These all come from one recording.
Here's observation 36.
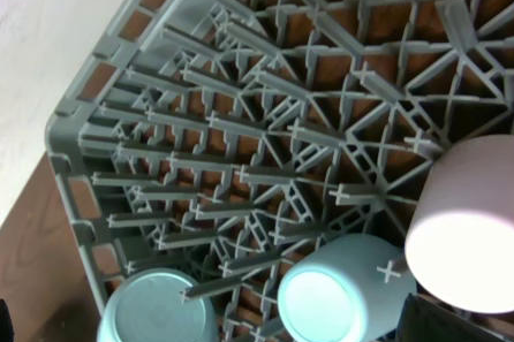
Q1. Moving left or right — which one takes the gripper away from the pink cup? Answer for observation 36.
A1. left

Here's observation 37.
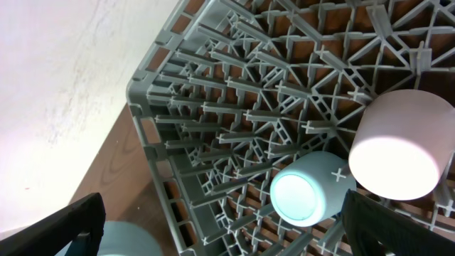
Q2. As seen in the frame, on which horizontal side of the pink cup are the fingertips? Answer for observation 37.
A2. left

